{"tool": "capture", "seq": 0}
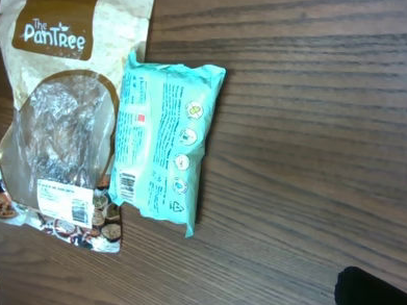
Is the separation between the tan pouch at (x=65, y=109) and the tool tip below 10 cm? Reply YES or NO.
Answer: NO
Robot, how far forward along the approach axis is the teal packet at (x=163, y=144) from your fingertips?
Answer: The axial distance from the jaws to the teal packet at (x=163, y=144) is 15.5 cm.
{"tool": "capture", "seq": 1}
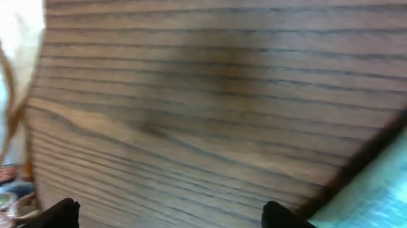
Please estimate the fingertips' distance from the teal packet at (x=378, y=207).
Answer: The teal packet at (x=378, y=207) is located 8.2 cm from the end effector's fingertips.
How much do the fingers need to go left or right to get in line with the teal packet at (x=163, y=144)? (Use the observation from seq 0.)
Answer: The arm's lateral step to align the jaws with the teal packet at (x=163, y=144) is 1.0 cm to the left.
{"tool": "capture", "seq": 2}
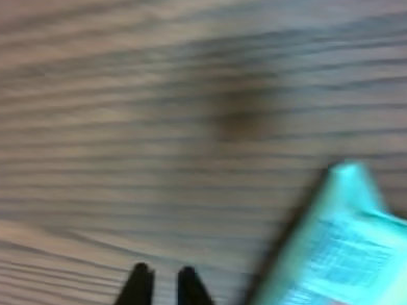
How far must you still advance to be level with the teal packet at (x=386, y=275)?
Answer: Along where the gripper points, the separation between its tips and the teal packet at (x=386, y=275) is 2.0 cm.
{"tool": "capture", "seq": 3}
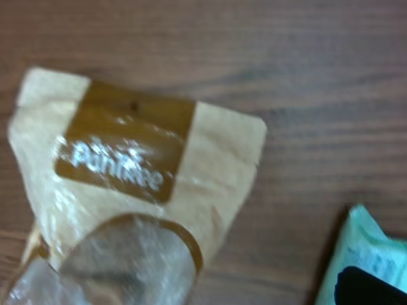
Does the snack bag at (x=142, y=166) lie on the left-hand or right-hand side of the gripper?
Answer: To reach the snack bag at (x=142, y=166), the hand has to go left.
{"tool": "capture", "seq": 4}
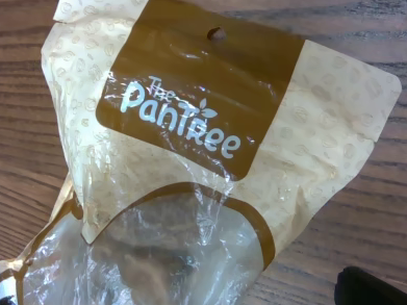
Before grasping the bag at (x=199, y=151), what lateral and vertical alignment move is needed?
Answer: Depth aside, aligning with the bag at (x=199, y=151) needs a move of 1.0 cm to the right and 1.5 cm up.
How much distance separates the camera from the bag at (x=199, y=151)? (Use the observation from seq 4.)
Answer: Looking through the camera, the bag at (x=199, y=151) is about 14.2 cm away.
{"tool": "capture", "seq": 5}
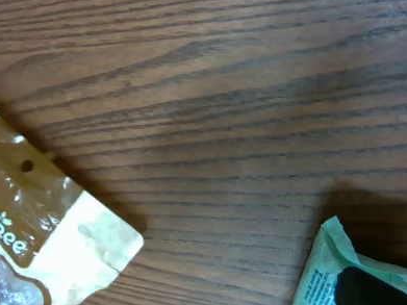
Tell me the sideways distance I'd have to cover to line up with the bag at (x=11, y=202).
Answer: Lining my fingers up with the bag at (x=11, y=202) takes a sideways move of 10.4 cm to the left.
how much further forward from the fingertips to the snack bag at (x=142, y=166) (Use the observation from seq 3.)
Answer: The fingertips would come level with the snack bag at (x=142, y=166) after a forward move of 10.2 cm.
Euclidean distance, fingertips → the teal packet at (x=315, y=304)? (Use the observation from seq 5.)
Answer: Measured from the fingertips, the teal packet at (x=315, y=304) is 8.5 cm away.
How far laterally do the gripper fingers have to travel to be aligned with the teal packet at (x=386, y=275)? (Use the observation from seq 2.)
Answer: I need to move sideways to line up with the teal packet at (x=386, y=275), and the move is 7.6 cm to the right.
